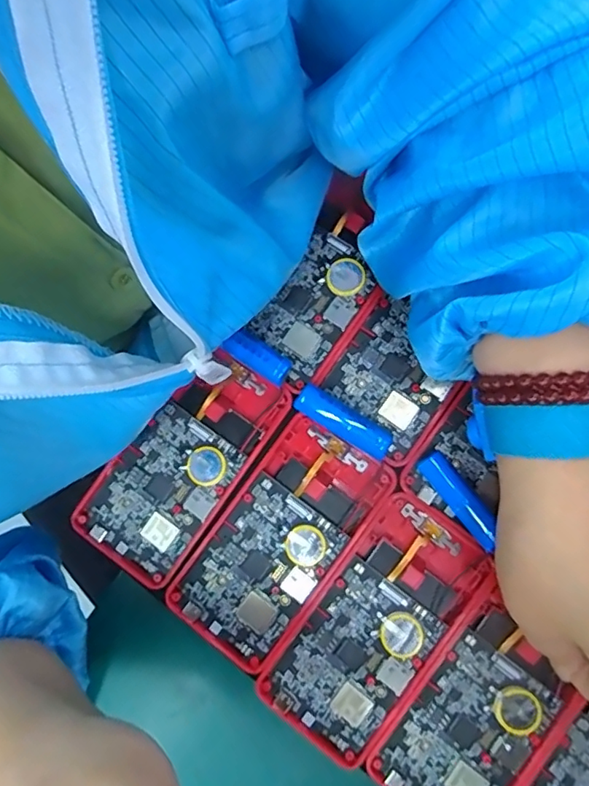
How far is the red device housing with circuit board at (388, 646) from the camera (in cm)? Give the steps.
Edge pixels: (451, 520), (301, 734)
Real size ≈ 12.8 cm
Size in pixels = √((451 − 301)² + (734 − 520)²) = 261 px
Focal length ≈ 540 px
Distance = focal length × real size / size in pixels = 540 × 12.8 / 261 = 26.5 cm
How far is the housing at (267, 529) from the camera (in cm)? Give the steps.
Edge pixels: (347, 444), (204, 639)
Real size ≈ 12.3 cm
Size in pixels = √((347 − 204)² + (639 − 444)²) = 242 px
Distance = focal length × real size / size in pixels = 540 × 12.3 / 242 = 27.4 cm
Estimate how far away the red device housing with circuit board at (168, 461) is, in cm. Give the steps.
Edge pixels: (267, 346), (110, 561)
Real size ≈ 13.9 cm
Size in pixels = √((267 − 110)² + (561 − 346)²) = 266 px
Distance = focal length × real size / size in pixels = 540 × 13.9 / 266 = 28.2 cm
